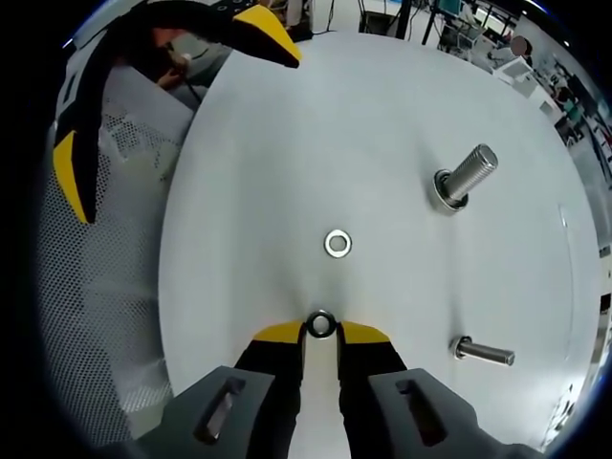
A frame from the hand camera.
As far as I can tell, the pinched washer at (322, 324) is twelve centimetres from the camera.
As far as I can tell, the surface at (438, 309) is twelve centimetres from the camera.
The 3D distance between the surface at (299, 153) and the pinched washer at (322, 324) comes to thirteen centimetres.
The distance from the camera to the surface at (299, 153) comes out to sixteen centimetres.
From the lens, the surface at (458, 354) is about ten centimetres away.
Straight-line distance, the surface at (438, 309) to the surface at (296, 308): ten centimetres.
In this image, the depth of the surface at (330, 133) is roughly seventeen centimetres.
